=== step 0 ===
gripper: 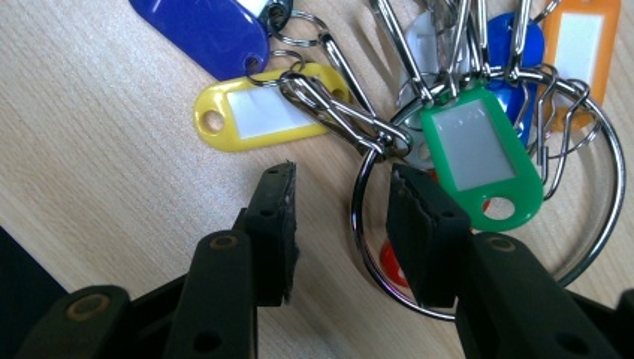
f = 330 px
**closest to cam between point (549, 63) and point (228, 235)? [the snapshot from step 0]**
point (228, 235)

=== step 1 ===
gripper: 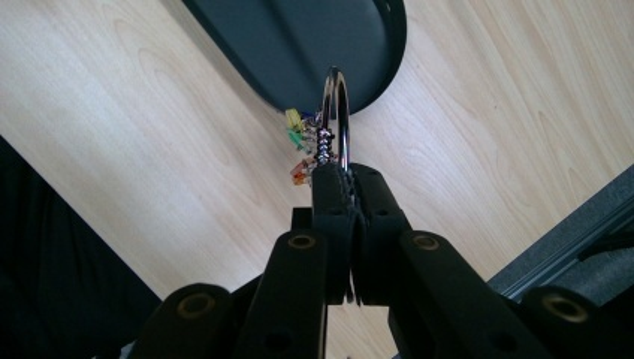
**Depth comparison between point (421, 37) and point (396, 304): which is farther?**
point (421, 37)

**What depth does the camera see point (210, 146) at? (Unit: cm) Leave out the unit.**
30.4

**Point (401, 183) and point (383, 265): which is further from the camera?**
point (401, 183)

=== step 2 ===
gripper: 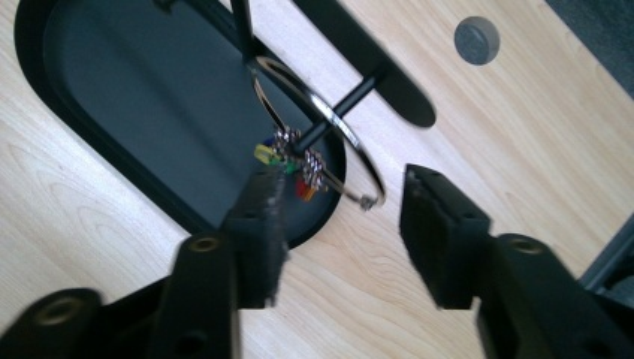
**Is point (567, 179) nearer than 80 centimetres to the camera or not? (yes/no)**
Yes

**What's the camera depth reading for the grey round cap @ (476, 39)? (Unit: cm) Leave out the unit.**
32.7

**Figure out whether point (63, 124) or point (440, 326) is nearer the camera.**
point (63, 124)

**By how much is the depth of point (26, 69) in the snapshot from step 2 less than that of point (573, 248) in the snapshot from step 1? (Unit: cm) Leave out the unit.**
88.5

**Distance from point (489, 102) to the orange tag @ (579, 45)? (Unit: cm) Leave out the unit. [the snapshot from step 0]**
4.0

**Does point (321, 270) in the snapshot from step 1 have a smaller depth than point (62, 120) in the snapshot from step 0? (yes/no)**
Yes

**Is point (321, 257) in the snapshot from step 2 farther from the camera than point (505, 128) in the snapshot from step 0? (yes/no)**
Yes

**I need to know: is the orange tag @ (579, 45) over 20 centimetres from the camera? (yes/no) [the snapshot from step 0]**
No

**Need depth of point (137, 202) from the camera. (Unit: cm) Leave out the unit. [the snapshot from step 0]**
10.8

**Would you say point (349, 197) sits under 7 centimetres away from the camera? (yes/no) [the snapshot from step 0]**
No

